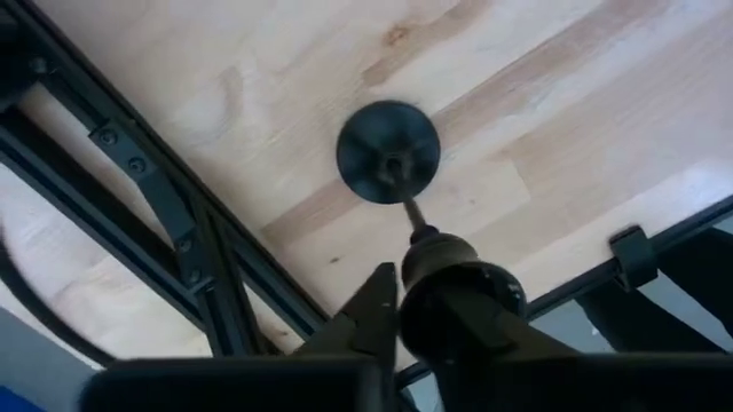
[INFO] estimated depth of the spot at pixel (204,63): 22.9 cm.
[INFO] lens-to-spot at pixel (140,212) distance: 26.8 cm.
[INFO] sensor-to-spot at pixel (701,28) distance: 23.6 cm.
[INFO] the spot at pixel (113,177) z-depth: 25.8 cm.
